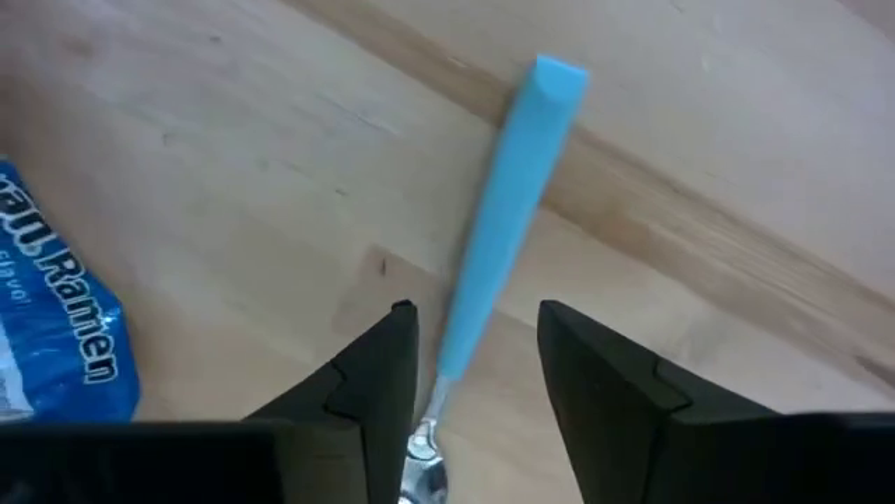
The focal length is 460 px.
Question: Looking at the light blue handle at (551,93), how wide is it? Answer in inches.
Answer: Best guess: 0.5 inches.

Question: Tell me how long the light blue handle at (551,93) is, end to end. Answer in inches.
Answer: close to 3.6 inches

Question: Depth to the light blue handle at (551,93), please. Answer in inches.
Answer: Its depth is about 4.4 inches.

